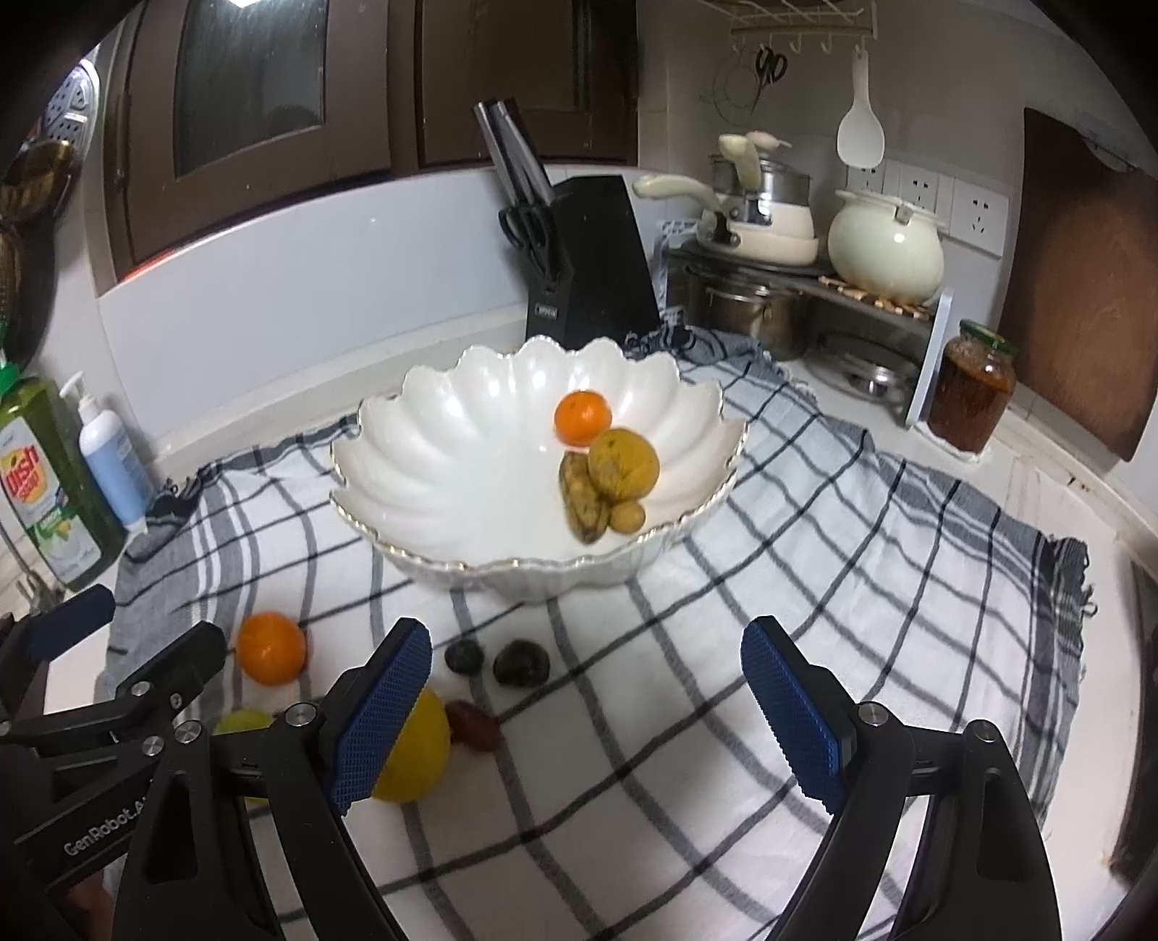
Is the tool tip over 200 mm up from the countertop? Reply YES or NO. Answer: NO
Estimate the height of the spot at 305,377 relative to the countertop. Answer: It's 51 mm up.
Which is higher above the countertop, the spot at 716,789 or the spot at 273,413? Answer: It's the spot at 273,413.
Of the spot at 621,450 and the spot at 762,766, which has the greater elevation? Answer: It's the spot at 621,450.
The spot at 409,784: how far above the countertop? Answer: It's 34 mm up.
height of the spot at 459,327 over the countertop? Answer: It's 49 mm up.
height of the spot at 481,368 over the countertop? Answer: It's 54 mm up.
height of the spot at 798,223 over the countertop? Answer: Its height is 192 mm.
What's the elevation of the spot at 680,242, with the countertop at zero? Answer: Its height is 134 mm.
